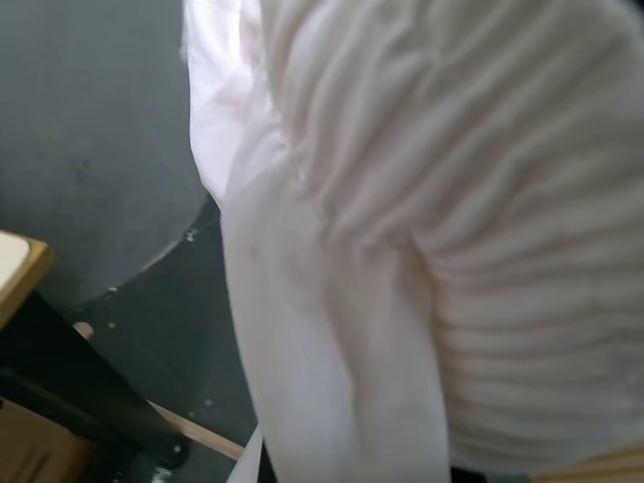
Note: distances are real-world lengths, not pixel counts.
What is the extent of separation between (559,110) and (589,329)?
57 mm

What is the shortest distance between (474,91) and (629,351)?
77 mm

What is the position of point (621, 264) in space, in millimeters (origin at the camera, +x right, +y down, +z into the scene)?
(78, 6, 101)

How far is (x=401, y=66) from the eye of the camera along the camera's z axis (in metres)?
0.103

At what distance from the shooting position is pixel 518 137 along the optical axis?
102 mm

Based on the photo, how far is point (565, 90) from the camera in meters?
0.099

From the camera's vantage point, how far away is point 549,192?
4.05 inches

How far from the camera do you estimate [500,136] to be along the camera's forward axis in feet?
0.335

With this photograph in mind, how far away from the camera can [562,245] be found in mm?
103

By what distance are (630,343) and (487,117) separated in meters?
0.069

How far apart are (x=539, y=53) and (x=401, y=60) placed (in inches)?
1.33

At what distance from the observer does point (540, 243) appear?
10.4cm

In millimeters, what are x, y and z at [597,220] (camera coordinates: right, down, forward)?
(71, -5, 101)

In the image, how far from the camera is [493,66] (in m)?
0.100

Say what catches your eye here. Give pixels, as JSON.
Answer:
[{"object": "ribbed waistband", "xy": [483, 231]}]
